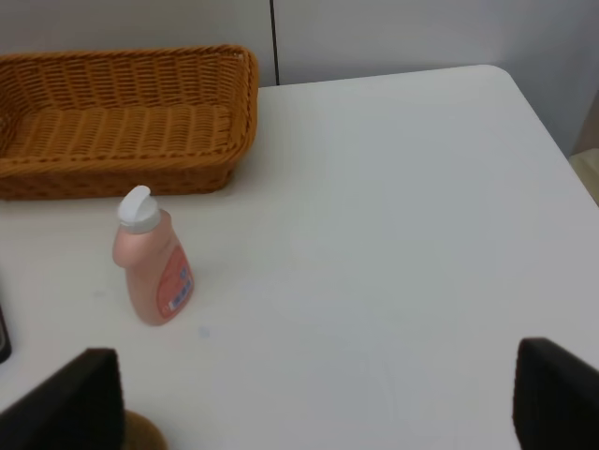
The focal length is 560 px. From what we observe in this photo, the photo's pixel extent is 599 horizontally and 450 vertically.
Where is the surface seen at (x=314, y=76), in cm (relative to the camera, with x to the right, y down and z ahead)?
(2.1, -18.9, 70.0)

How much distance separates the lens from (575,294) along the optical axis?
0.456m

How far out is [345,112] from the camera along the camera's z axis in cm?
64.2

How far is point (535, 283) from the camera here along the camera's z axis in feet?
1.527

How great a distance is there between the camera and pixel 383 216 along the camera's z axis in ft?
1.727

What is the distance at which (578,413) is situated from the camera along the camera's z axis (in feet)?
0.303

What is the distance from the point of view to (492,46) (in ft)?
2.242

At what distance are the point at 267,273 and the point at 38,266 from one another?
203 mm

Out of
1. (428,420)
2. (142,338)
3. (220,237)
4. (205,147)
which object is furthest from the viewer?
(205,147)

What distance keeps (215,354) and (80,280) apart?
14.6 cm

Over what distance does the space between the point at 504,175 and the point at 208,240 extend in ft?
0.965

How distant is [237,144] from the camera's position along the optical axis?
20.11 inches

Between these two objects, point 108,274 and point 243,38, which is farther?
point 243,38

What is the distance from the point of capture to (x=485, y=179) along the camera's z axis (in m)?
0.554

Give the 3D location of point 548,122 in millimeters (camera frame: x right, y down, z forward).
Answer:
(339, -144, 769)

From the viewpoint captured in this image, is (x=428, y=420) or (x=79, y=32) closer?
(x=428, y=420)

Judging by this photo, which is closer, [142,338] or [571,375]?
[571,375]

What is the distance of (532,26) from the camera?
668mm

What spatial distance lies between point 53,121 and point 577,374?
65.7 cm

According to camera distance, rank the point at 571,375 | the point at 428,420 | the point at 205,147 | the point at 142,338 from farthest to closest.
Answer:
the point at 205,147, the point at 142,338, the point at 428,420, the point at 571,375

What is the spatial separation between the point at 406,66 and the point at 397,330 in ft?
1.254

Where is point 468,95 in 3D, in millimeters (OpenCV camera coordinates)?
(196, -154, 652)

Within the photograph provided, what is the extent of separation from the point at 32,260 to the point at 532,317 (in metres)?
0.427
